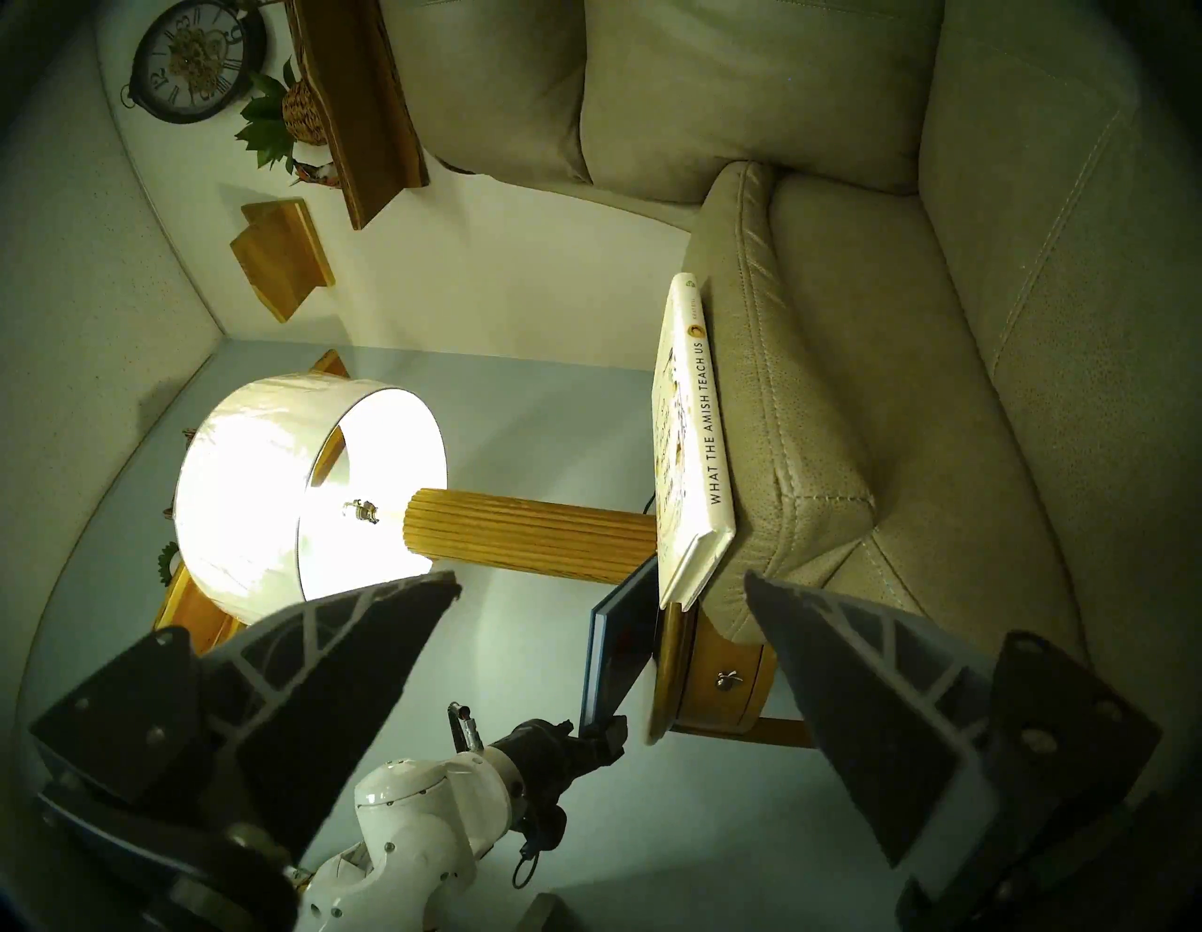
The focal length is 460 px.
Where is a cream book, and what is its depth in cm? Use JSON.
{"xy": [695, 509], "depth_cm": 21.0}
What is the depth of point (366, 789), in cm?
30.2
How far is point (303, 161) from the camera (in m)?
1.013
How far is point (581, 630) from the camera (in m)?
1.013
